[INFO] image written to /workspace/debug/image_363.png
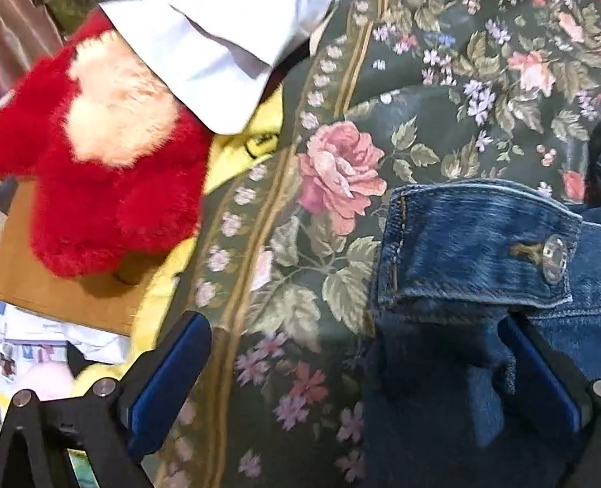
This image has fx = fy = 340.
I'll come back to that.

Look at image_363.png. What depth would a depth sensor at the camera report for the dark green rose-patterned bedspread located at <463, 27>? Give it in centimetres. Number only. 22.5
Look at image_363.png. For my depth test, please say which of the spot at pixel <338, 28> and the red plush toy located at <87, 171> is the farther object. spot at pixel <338, 28>
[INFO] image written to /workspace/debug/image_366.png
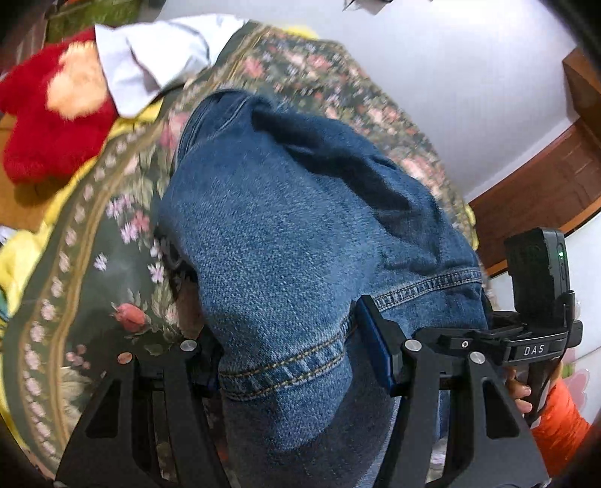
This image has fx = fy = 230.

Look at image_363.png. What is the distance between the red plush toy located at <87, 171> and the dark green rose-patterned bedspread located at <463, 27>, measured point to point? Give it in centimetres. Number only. 33.0
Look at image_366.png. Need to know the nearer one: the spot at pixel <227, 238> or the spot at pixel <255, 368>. spot at pixel <255, 368>
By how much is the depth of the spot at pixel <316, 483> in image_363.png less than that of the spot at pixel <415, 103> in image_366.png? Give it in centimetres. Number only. 109.0
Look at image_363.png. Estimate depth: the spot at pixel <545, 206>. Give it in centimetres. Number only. 8.5
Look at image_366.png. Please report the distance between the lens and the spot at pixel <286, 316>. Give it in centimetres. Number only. 9.4
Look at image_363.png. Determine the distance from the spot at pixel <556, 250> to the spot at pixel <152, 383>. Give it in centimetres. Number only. 12.3
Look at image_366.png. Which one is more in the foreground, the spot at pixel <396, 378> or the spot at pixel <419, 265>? spot at pixel <396, 378>
